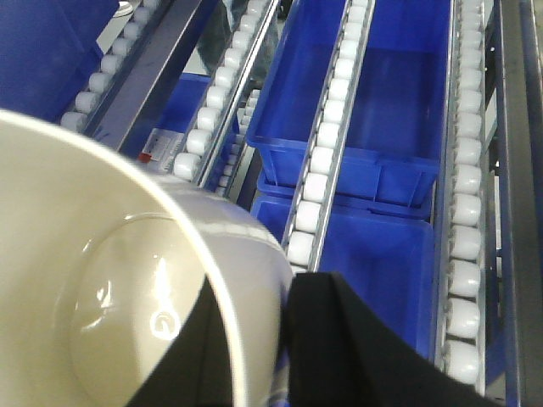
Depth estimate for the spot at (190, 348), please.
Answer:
80 mm
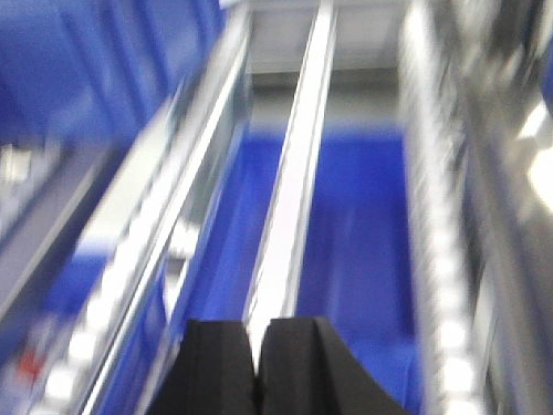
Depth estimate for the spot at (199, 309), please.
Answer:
795 mm
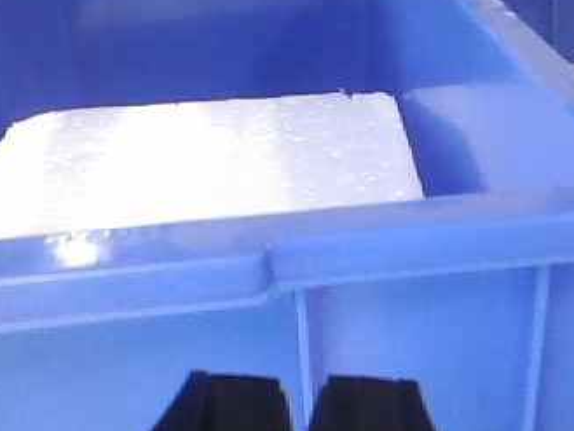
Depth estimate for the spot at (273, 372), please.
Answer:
250 mm
